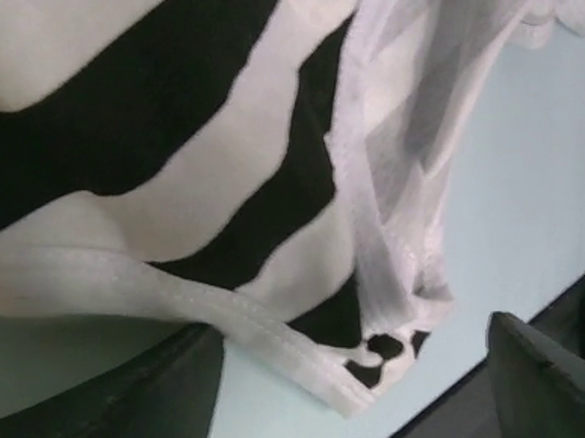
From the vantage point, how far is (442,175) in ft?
0.672

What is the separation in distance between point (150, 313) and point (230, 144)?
40mm

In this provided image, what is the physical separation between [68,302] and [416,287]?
5.26 inches

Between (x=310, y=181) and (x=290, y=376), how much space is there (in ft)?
0.188

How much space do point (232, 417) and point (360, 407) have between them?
4.5 cm

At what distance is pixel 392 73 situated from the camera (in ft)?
0.609

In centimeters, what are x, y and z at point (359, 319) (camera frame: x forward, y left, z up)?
(16.0, -1.8, -2.8)

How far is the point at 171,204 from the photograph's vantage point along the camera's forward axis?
4.46 inches

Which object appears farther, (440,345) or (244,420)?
(440,345)

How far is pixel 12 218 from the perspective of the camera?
0.102m

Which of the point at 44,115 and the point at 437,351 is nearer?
the point at 44,115

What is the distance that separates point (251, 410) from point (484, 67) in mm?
133

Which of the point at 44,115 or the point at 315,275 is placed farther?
the point at 315,275

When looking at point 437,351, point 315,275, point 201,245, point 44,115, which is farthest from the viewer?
point 437,351

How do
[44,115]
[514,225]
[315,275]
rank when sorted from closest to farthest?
[44,115]
[315,275]
[514,225]

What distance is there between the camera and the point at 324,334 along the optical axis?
0.156 metres

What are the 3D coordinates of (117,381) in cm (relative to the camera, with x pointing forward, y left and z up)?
(10.1, 2.9, -2.7)

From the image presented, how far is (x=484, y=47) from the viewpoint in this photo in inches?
7.67

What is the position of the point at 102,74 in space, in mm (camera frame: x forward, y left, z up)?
(102, 31, 23)

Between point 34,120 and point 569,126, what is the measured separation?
0.270m

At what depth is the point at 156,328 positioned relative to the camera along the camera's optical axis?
0.142m

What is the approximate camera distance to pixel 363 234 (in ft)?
0.543

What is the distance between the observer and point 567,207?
312mm
